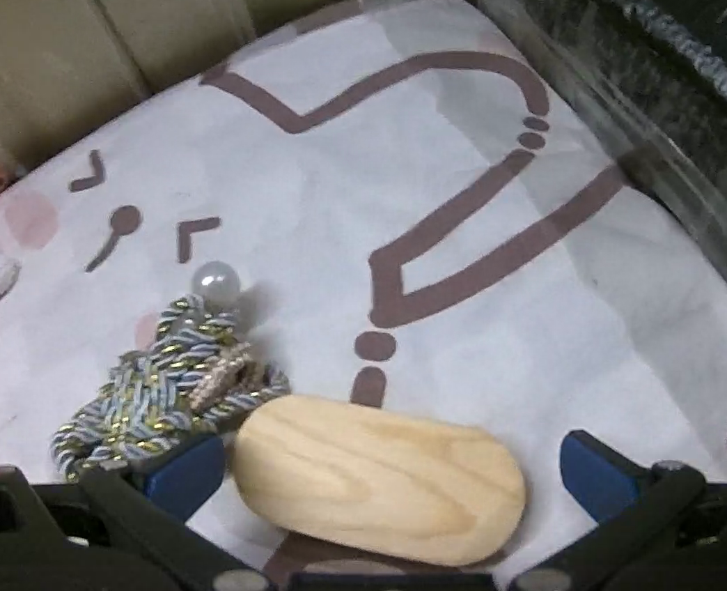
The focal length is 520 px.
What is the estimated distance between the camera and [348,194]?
8.50 inches

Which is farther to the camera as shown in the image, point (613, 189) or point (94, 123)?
point (94, 123)

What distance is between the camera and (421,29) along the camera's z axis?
0.823 feet

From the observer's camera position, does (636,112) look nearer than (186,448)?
No

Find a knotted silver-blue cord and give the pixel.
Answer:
(176,389)

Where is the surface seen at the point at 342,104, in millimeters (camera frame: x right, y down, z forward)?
(-11, -91, 237)

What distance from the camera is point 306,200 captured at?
218 mm

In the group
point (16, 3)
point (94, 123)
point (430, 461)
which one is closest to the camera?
point (430, 461)

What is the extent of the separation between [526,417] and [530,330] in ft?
0.105

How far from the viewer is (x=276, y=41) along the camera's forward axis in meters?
0.258

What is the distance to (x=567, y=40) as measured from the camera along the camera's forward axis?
19.4 cm

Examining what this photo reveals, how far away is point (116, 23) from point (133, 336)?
6.28 inches

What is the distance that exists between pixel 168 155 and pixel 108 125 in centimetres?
5.1

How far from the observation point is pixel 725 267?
171 mm

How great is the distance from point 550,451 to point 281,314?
11.1 cm

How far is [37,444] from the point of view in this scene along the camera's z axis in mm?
191

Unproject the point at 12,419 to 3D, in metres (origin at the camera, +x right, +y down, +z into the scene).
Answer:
(-0.165, 0.056, 0.197)

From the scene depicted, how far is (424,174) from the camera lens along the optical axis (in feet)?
0.705
